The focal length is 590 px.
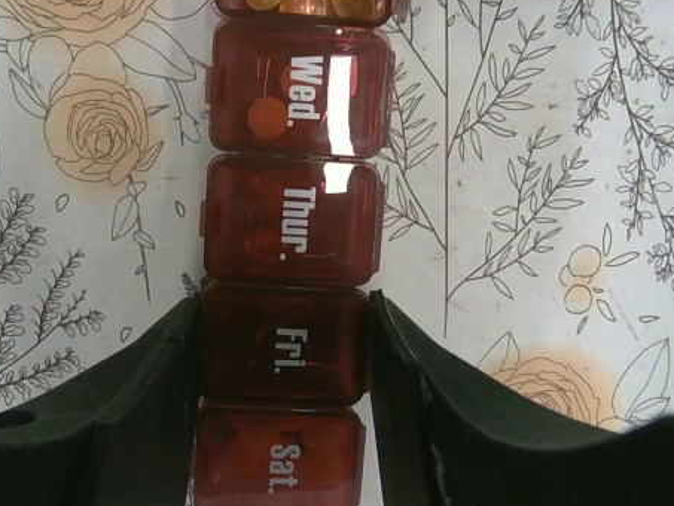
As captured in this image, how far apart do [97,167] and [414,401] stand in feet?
0.320

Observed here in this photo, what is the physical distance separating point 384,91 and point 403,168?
1.15 inches

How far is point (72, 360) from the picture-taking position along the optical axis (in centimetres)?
14.8

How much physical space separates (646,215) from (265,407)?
0.114 meters

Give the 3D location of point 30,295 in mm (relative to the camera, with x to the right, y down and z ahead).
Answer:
(-79, 11, 145)

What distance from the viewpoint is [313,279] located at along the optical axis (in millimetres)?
131

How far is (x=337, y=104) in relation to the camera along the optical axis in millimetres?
125

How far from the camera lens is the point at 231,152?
0.126 metres

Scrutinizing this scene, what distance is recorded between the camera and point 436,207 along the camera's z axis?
156 millimetres

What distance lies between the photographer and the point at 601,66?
15.7cm

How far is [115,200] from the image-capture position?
0.144 metres

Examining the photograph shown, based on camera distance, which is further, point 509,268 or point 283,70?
point 509,268

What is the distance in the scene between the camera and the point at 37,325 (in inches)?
5.75

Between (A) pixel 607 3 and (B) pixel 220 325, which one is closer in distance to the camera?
(B) pixel 220 325

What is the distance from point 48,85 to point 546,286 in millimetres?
140

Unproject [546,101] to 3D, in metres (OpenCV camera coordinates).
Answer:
(0.055, -0.040, 0.156)

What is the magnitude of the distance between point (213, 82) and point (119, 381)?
0.066 m

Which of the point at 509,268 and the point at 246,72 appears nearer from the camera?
the point at 246,72

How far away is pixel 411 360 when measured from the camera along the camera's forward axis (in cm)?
10.3

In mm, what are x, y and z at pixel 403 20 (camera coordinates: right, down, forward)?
(17, -59, 147)

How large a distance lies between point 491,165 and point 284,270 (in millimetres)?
65
